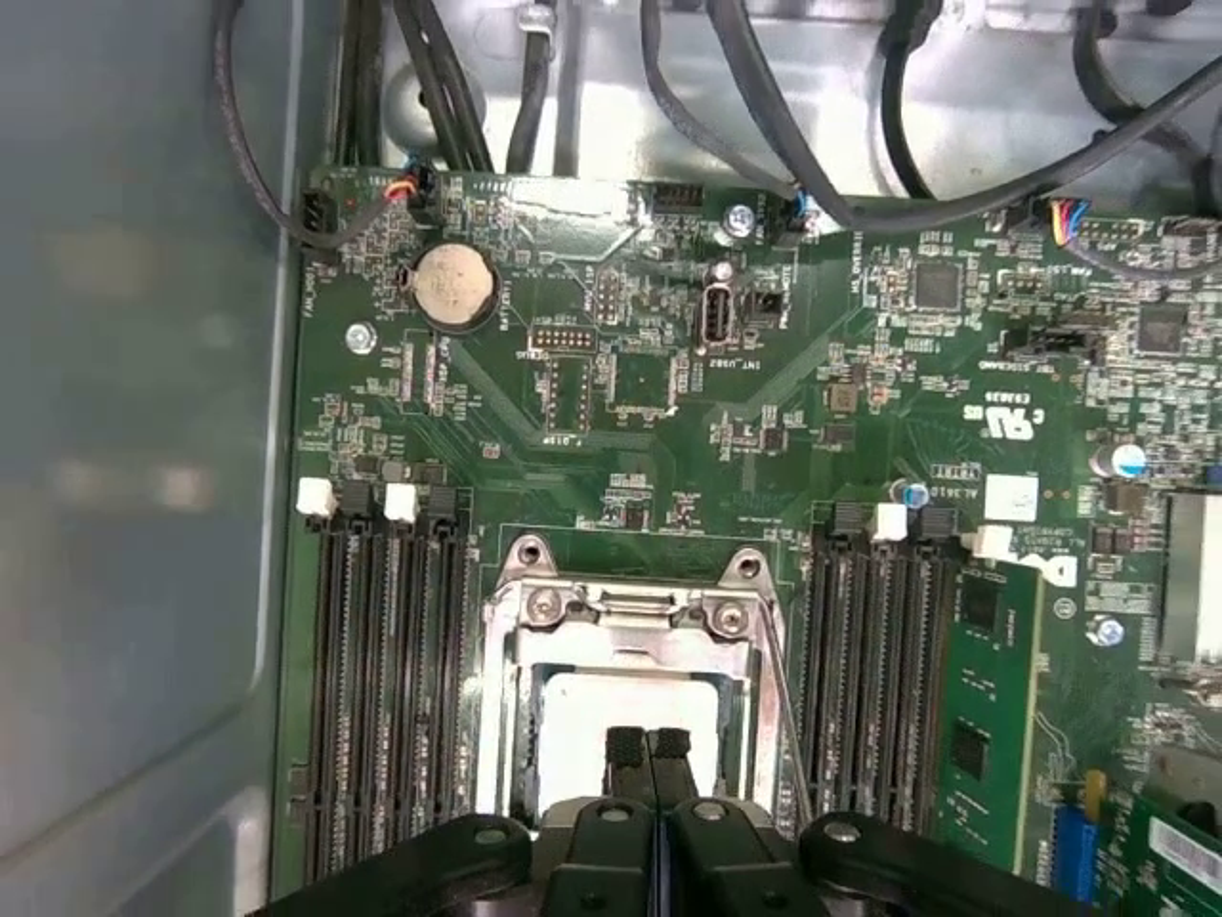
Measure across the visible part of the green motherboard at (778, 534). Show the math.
True size ~ 22.4 cm
Edges: (291, 534), (1167, 534)
Size in pixels = 1167 - 291 = 876 px
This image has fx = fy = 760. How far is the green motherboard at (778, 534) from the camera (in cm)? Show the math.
Depth = focal length * true size / size in pixels = 760 * 22.4 / 876 = 19.4 cm
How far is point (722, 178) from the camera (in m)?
0.198
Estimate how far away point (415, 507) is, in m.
0.178
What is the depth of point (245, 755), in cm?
18.3
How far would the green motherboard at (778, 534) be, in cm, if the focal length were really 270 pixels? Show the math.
Depth = focal length * true size / size in pixels = 270 * 22.4 / 876 = 6.9 cm
